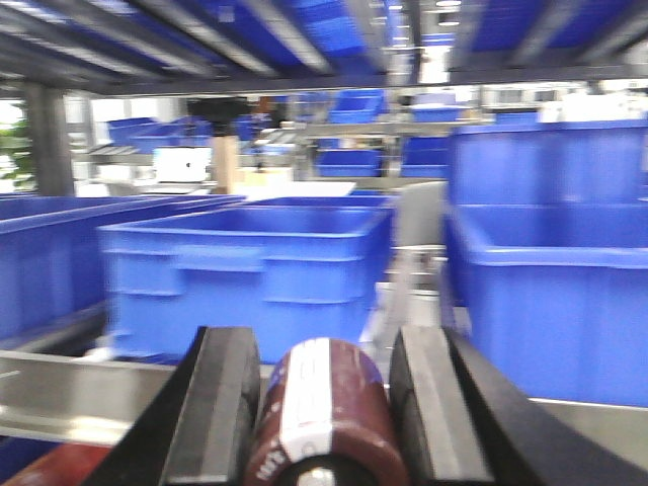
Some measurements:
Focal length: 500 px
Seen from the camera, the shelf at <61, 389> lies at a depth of 61.4 cm.
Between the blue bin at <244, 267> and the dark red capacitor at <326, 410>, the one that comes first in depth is the dark red capacitor.
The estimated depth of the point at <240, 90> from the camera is 129.6 cm.
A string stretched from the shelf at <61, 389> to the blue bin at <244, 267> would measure 27.9 cm.
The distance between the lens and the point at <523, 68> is 111.9 cm.
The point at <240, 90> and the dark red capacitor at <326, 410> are 128.0 cm apart.
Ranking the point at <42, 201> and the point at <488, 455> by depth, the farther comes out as the point at <42, 201>.
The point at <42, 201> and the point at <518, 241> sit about 90.9 cm from each other.
